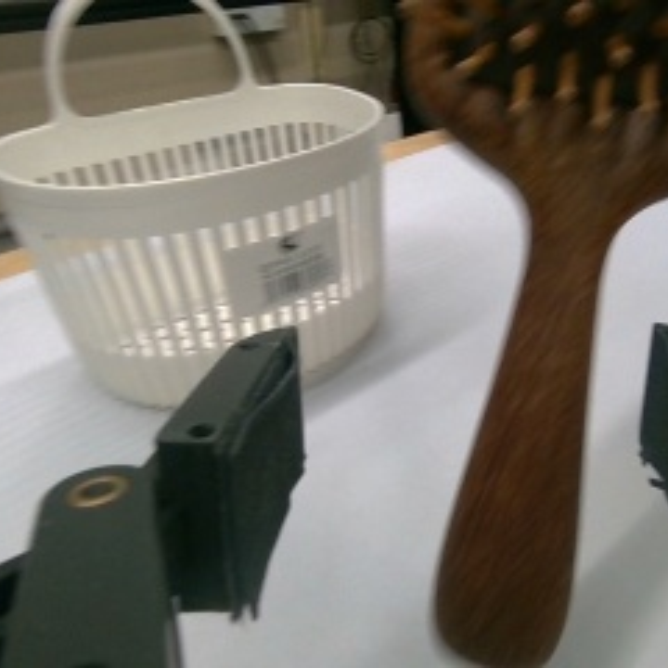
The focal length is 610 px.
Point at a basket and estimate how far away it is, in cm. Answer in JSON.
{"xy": [193, 207], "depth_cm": 20.3}
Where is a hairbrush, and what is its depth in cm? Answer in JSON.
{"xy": [619, 101], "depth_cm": 12.2}
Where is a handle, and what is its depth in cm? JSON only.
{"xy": [57, 48], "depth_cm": 24.7}
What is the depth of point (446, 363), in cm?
27.9
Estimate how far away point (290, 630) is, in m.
0.174
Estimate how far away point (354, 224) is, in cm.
25.3
